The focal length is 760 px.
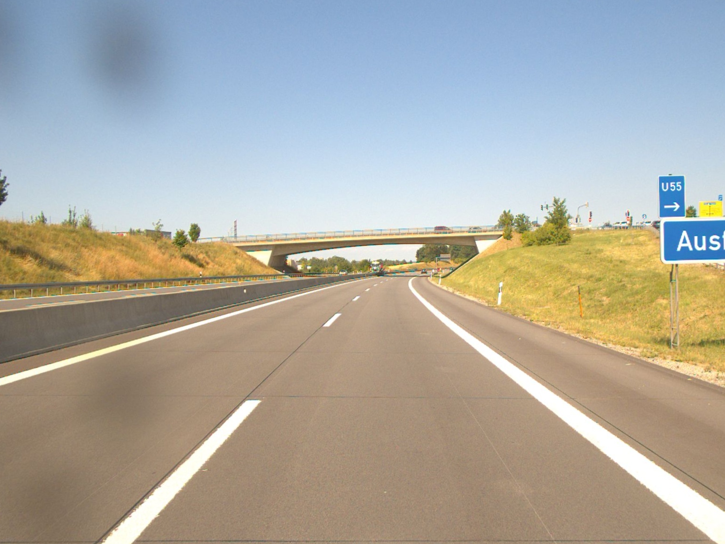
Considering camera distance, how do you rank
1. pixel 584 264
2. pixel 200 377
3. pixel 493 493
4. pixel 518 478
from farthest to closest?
pixel 584 264 → pixel 200 377 → pixel 518 478 → pixel 493 493

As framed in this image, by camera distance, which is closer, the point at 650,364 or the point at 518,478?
the point at 518,478

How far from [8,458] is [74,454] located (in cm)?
49

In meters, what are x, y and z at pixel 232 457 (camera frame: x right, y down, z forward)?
(-1.06, 1.44, 6.22)

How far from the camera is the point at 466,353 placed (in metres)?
13.9

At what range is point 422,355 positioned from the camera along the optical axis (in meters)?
13.6

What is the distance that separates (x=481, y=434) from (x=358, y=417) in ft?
4.76

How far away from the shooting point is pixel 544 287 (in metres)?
47.7

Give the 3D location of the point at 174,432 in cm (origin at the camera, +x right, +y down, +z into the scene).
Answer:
(-178, 145, 729)

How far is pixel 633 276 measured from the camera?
38.3 metres

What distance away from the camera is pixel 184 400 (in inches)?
348

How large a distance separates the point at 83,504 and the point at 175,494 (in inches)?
22.4

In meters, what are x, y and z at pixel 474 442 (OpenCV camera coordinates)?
(0.98, 1.43, 6.62)

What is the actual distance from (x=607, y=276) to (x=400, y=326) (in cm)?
2391

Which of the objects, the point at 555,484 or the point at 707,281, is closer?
the point at 555,484

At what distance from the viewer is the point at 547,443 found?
662 centimetres

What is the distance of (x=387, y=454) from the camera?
6.33m

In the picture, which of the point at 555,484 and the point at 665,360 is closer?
the point at 555,484

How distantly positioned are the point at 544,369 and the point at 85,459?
7487 millimetres

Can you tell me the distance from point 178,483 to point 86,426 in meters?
2.34

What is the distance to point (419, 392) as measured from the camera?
9445mm

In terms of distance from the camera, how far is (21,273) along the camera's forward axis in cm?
5350

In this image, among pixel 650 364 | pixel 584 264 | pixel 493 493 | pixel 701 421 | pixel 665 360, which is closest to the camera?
pixel 493 493
